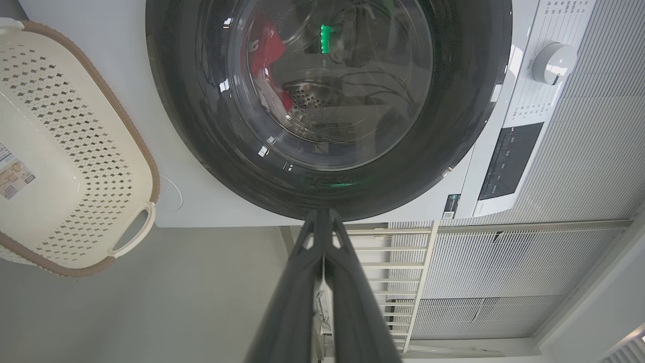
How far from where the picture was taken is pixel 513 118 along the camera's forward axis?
1.227 ft

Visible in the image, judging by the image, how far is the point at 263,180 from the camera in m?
0.42

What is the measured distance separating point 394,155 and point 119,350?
2.094 ft

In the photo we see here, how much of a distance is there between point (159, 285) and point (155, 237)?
0.11 metres

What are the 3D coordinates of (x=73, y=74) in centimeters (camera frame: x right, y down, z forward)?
(-34.4, -14.3, 32.7)

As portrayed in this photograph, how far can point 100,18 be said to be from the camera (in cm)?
33.2

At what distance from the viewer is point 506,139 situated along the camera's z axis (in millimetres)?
392

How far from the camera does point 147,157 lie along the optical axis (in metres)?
0.42

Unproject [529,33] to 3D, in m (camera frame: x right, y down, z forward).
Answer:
(0.272, -0.188, 0.310)

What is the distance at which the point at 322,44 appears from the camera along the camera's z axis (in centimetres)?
39.3

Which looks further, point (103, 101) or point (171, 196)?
point (171, 196)

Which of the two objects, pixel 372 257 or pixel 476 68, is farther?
pixel 372 257

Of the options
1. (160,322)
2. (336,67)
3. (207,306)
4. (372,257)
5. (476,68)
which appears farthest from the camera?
(372,257)

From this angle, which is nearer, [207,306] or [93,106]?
[93,106]

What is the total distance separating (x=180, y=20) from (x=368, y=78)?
0.890ft

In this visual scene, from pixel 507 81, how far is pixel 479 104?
7.3 centimetres

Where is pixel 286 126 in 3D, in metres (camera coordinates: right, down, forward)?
(-0.065, -0.094, 0.465)

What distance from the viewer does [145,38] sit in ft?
1.12

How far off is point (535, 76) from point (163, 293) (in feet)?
2.78

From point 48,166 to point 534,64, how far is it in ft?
2.41

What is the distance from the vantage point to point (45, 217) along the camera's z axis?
35.7cm

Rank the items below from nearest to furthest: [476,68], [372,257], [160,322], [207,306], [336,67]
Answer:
[476,68]
[336,67]
[160,322]
[207,306]
[372,257]

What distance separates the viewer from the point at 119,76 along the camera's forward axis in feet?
1.23
